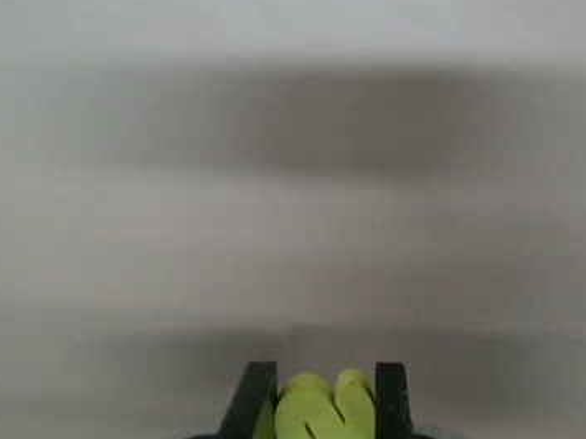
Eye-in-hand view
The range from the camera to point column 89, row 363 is twenty centimetres.
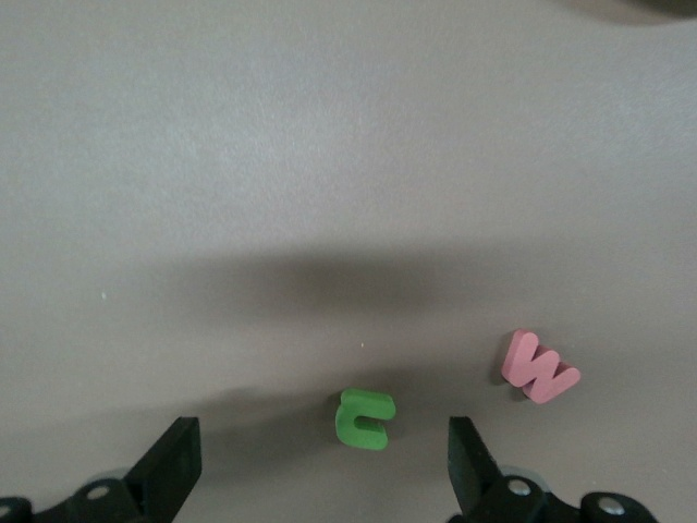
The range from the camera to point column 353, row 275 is eighteen centimetres.
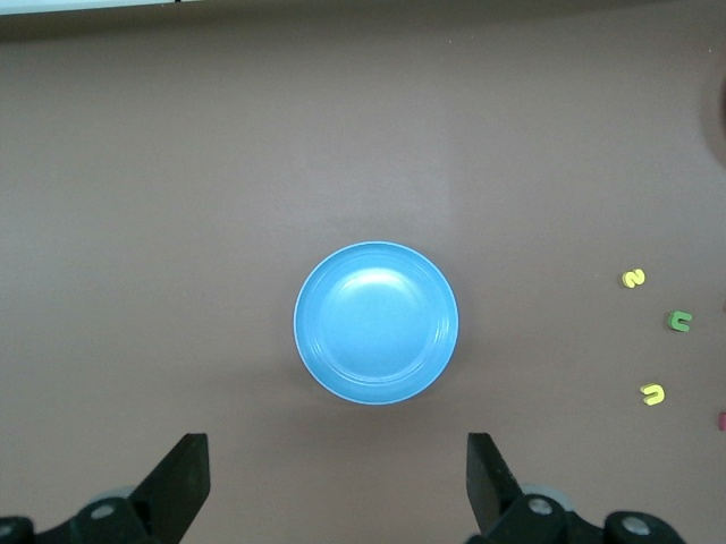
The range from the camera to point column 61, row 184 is fifty-five centimetres.
